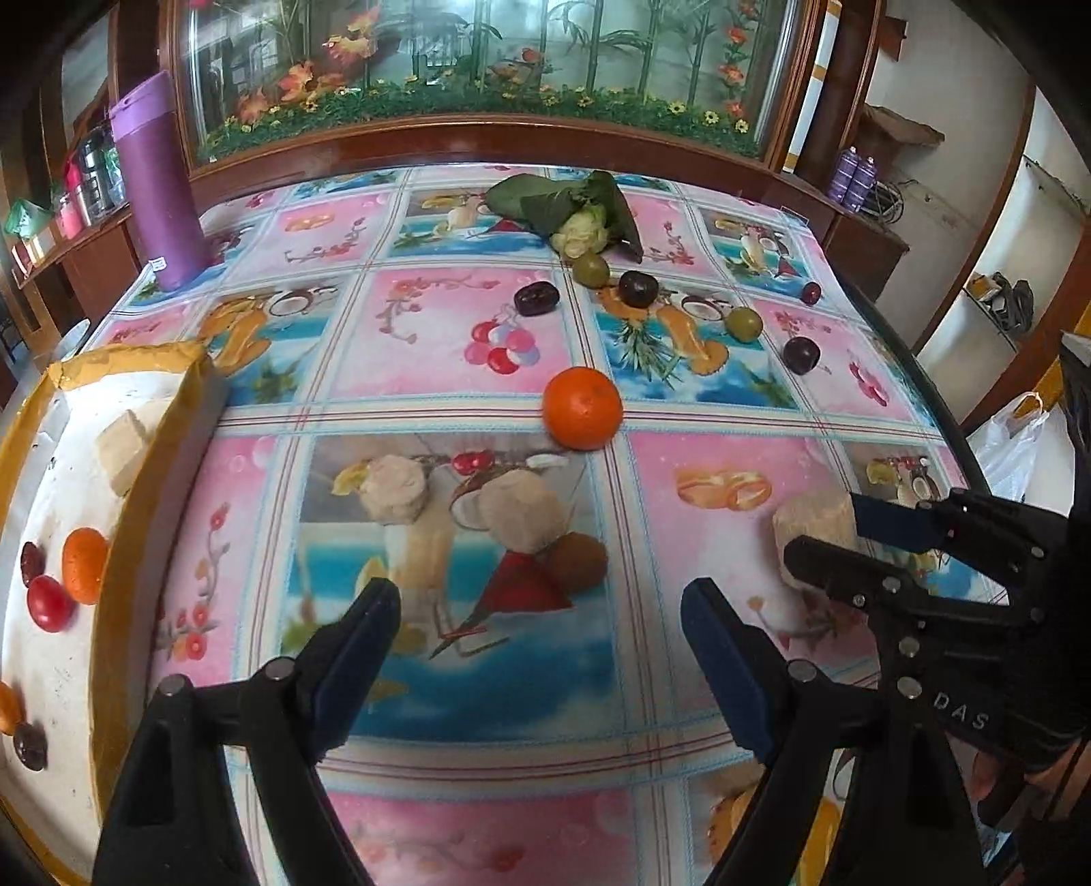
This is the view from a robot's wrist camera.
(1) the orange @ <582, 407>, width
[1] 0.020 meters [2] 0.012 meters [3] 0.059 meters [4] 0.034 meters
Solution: [4]
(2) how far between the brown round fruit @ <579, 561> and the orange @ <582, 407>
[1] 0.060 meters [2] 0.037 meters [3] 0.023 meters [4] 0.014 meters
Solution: [1]
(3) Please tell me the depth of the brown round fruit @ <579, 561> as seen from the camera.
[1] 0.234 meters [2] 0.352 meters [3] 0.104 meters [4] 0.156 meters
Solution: [4]
